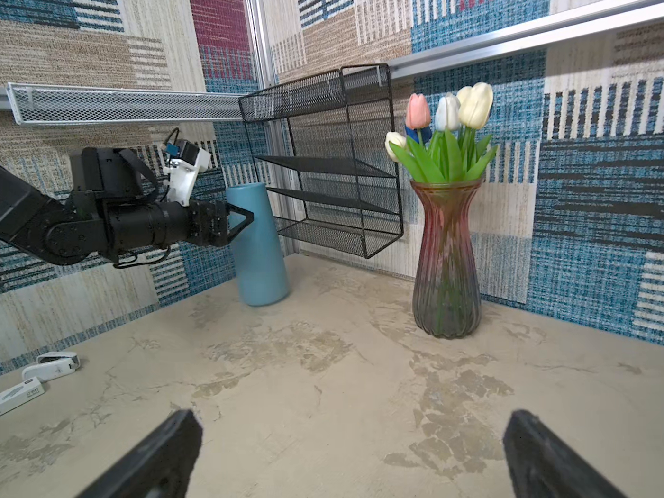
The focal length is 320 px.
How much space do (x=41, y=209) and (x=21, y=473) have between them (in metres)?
0.26

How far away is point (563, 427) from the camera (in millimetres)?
308

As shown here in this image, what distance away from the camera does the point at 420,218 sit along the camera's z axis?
65.2 cm

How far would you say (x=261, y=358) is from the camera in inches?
19.10

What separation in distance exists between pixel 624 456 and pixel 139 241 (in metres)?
0.58

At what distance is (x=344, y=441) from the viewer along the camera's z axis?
33.3 cm

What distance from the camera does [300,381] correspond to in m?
0.43

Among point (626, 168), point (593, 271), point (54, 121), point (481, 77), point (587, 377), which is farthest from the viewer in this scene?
point (54, 121)

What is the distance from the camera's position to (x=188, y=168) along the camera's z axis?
50.5cm

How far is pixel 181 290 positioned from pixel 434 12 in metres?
0.75

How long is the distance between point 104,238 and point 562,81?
629 mm

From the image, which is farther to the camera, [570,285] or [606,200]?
[570,285]

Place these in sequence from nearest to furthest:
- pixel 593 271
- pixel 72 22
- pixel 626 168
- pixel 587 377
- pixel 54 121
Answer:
pixel 587 377 → pixel 626 168 → pixel 593 271 → pixel 54 121 → pixel 72 22

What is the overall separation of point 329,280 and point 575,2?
22.89 inches

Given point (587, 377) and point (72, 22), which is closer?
point (587, 377)

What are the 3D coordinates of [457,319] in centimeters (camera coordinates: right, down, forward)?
(18.1, 9.5, 44.9)

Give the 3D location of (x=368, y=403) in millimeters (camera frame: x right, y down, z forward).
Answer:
(44, 170, 374)

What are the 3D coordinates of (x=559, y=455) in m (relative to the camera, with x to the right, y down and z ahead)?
(0.053, 0.045, 0.071)

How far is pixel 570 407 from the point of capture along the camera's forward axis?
32.6 centimetres

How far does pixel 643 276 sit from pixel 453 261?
0.26 m

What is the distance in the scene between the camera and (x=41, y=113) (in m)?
0.55

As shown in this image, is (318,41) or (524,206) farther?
(318,41)

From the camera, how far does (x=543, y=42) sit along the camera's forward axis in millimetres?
387
